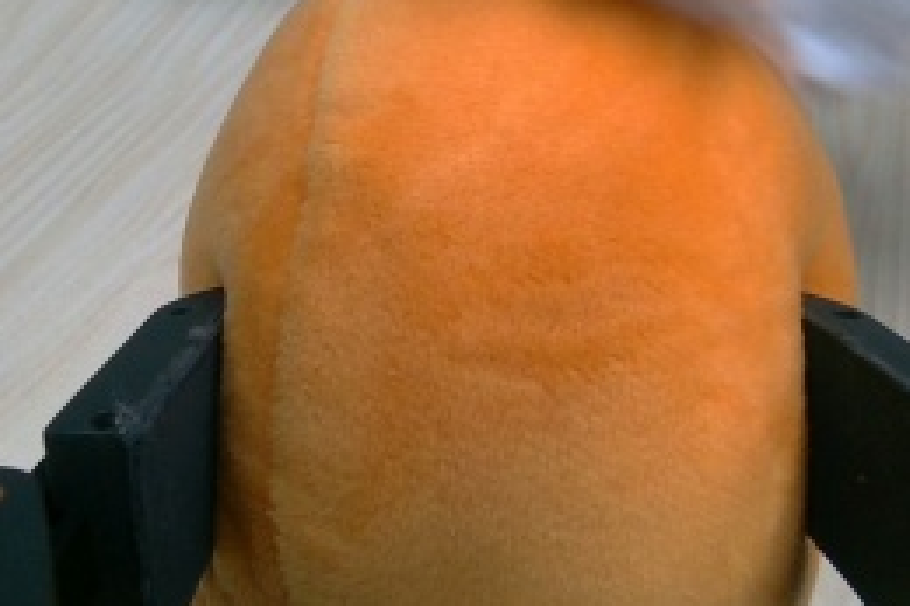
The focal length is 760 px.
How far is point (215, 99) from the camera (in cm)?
25.7
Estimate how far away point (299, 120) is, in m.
0.077
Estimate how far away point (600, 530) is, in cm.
6.5
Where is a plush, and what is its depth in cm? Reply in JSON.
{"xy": [519, 218], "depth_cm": 6.8}
